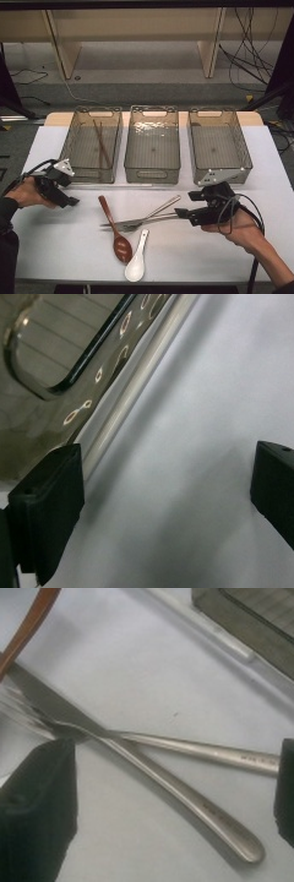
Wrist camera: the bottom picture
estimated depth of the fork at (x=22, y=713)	25 centimetres.
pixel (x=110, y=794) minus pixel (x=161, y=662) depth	-5 centimetres.
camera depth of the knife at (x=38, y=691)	24 centimetres.
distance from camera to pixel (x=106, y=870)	19 centimetres.
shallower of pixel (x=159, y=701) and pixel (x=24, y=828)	Pixel (x=24, y=828).
